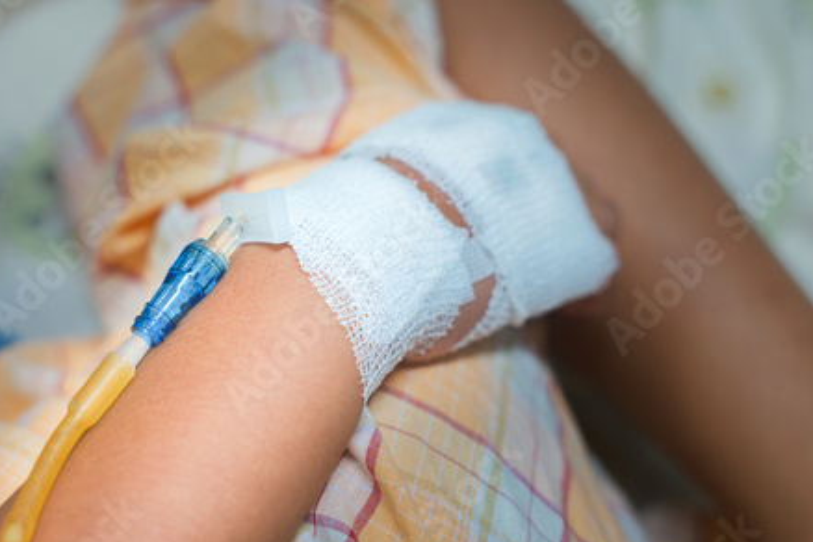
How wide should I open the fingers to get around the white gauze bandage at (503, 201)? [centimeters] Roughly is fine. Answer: 6 cm.
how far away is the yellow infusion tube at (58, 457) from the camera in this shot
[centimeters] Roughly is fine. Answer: 23 cm.
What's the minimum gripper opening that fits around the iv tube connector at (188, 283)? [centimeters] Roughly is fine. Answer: 1 cm.
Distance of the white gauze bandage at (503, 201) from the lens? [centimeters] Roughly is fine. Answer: 29 cm.
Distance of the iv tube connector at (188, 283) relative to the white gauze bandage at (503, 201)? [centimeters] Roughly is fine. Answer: 9 cm.
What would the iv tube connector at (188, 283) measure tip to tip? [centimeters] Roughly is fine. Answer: 3 cm.
